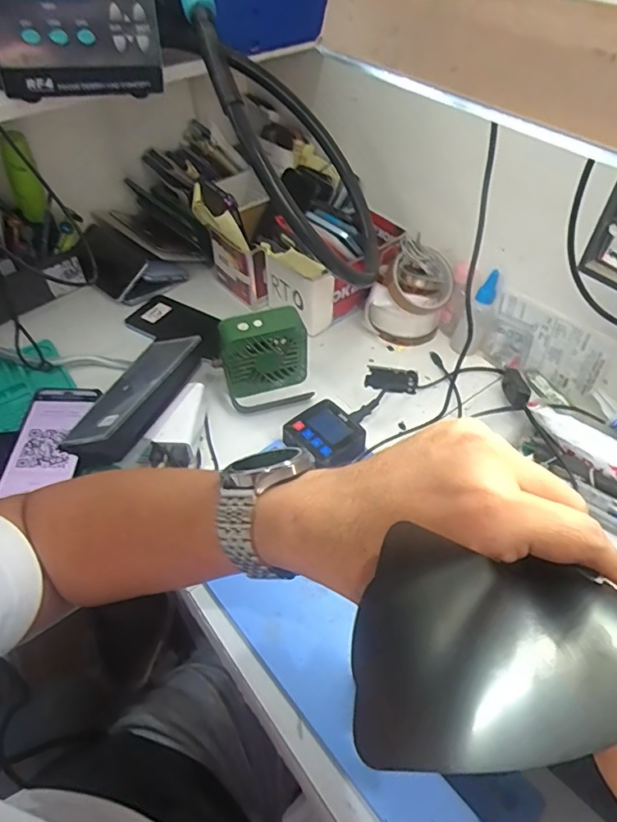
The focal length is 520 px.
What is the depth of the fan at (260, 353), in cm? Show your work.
Endpoints: (256, 311), (276, 407)
Actual span ≈ 11.5 cm
Span in pixels = √((276 − 256)² + (407 − 311)²) = 98 px
Distance = focal length × actual span / span in pixels = 520 × 11.5 / 98 = 61.0 cm
